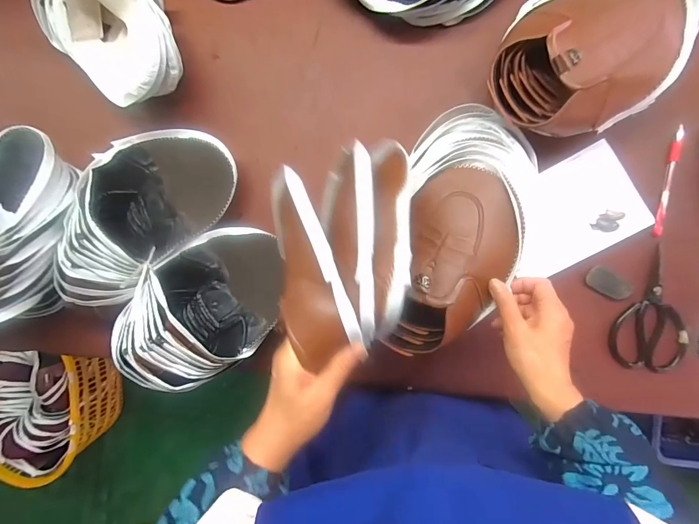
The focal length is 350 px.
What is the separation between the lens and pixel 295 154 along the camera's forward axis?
0.63 meters

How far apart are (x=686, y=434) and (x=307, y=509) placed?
1372mm

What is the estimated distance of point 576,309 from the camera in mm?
583

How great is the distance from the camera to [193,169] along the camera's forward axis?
0.58 meters

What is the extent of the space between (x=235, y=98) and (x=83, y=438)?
147.7 centimetres

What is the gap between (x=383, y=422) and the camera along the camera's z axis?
1.594ft

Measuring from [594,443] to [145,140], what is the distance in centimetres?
71.6

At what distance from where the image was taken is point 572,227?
21.54 inches

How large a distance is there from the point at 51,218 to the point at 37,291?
0.13m

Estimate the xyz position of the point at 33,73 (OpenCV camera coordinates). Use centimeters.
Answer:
(-67.0, -39.9, 73.7)

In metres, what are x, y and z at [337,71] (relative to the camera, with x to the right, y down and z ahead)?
(-0.021, -0.330, 0.603)

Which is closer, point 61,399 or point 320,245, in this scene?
point 320,245

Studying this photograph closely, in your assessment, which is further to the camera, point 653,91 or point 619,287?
point 619,287

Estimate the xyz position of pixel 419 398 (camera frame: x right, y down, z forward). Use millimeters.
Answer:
(116, 224, 573)

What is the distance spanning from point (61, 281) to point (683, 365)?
979 millimetres

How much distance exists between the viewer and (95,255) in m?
0.54

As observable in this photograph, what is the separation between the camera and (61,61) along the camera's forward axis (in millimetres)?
755

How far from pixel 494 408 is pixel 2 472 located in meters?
1.85

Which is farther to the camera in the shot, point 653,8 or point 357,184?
point 653,8

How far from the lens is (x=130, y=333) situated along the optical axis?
1.845 ft

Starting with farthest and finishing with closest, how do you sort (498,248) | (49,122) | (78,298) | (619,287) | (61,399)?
1. (61,399)
2. (49,122)
3. (78,298)
4. (619,287)
5. (498,248)

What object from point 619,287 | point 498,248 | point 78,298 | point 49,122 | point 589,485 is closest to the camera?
point 589,485

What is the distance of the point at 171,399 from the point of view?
165.2cm
